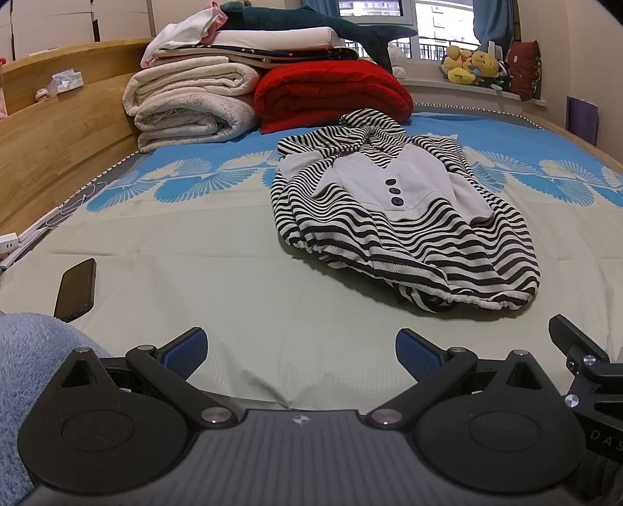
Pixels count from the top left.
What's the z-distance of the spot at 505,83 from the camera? 120.2 cm
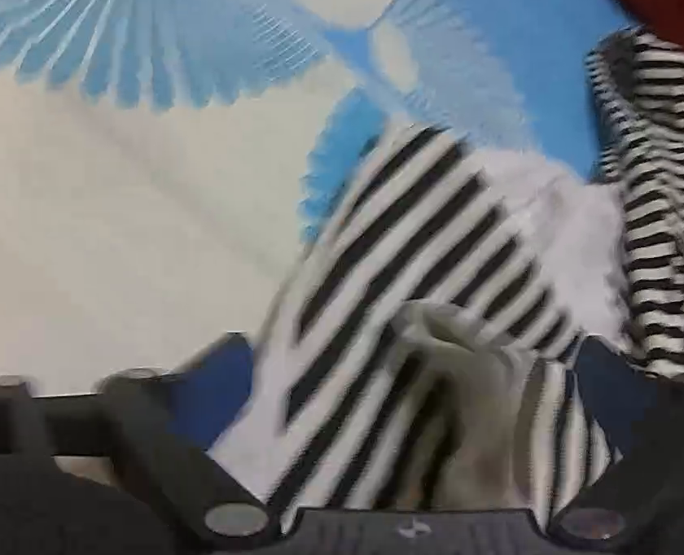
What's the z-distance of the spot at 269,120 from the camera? 28.2 cm
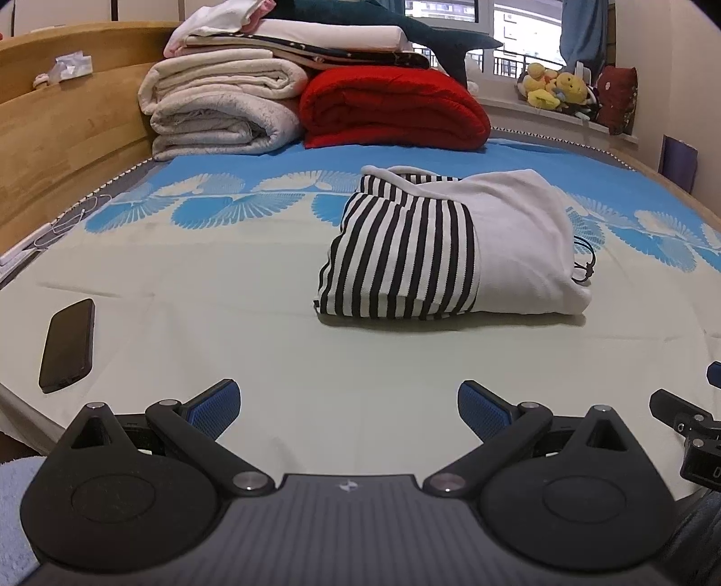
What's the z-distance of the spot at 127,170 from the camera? 94.3 cm
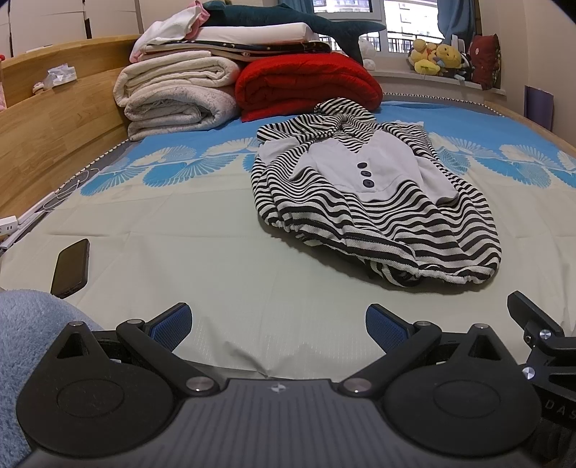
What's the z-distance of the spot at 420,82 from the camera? 125.2 cm
